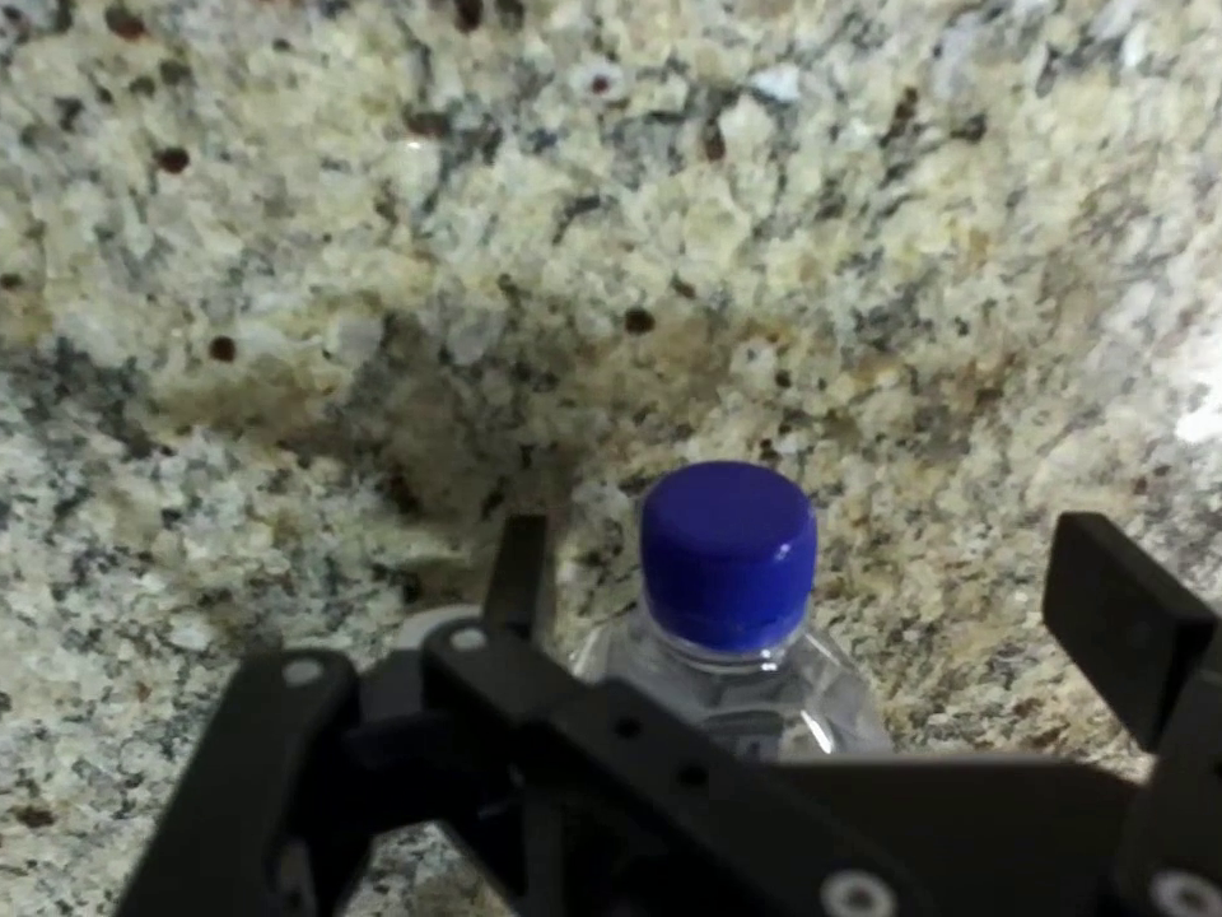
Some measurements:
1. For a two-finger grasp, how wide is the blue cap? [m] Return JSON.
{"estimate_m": 0.029}
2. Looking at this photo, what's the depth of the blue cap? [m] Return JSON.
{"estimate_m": 0.153}
